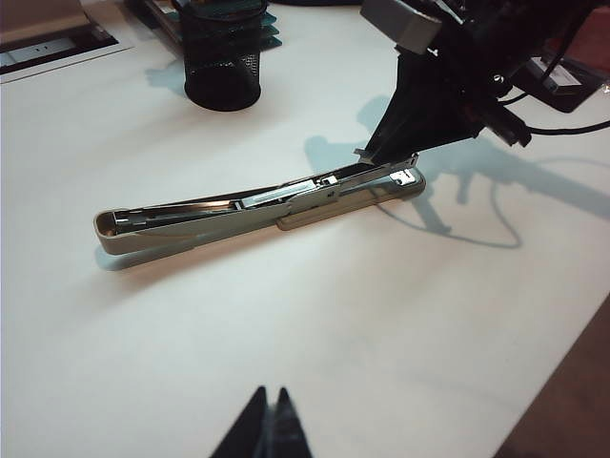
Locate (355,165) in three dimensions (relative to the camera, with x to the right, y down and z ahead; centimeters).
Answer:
(3.9, -6.0, 39.8)

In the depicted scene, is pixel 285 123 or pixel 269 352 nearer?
pixel 269 352

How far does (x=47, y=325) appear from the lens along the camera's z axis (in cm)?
29.7

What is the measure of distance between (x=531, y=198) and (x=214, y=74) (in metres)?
0.356

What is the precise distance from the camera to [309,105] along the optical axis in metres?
0.498

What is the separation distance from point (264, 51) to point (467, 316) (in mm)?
413

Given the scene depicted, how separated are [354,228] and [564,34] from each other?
0.218 meters

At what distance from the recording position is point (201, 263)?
1.128 ft

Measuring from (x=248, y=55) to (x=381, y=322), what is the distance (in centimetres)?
30.7

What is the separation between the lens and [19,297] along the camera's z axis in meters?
0.308

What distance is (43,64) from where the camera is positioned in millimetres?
481

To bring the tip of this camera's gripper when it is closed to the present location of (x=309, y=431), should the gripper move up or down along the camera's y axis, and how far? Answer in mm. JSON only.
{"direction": "down", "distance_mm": 90}

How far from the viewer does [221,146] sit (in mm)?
435

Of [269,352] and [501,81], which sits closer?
[269,352]

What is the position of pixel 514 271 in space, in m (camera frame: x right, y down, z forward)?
(0.176, 0.036, 0.382)

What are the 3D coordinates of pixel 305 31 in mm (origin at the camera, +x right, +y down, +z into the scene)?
(-11, -279, 608)

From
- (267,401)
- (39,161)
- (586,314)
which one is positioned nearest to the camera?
(267,401)

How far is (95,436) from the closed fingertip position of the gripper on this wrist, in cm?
22.1

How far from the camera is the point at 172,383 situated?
0.284m

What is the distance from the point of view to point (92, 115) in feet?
1.437

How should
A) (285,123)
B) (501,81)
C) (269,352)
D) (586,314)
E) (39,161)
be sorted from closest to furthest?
(269,352) → (501,81) → (586,314) → (39,161) → (285,123)

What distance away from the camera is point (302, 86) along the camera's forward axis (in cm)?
52.1

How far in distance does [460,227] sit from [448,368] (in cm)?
14.3

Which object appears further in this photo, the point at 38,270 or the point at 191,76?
the point at 191,76

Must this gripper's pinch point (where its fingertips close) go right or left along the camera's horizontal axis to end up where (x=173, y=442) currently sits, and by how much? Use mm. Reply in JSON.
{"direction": "left", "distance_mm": 75}

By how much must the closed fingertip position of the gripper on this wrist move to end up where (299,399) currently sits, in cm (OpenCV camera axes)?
(0.0, 7.4, 19.3)

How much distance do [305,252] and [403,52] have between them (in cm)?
17.5
